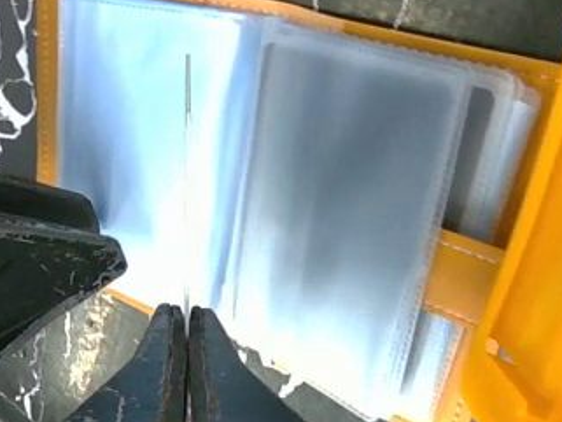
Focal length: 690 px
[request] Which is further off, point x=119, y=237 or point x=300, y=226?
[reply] point x=119, y=237
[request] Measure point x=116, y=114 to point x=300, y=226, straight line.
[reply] 0.071 meters
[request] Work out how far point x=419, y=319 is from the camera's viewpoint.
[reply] 0.176 meters
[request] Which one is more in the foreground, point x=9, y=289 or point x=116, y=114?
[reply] point x=9, y=289
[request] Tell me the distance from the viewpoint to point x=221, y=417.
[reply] 0.085 meters
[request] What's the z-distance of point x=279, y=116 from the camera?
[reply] 0.182 meters
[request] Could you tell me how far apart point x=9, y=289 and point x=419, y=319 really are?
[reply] 0.105 meters
